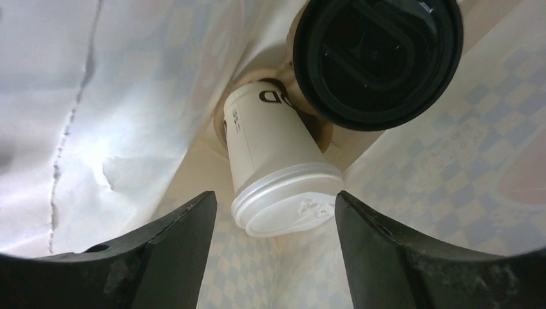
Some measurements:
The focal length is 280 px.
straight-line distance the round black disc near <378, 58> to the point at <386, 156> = 0.09 m
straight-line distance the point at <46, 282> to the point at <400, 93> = 0.16 m
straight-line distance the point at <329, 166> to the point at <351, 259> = 0.09 m
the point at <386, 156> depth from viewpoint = 0.21 m
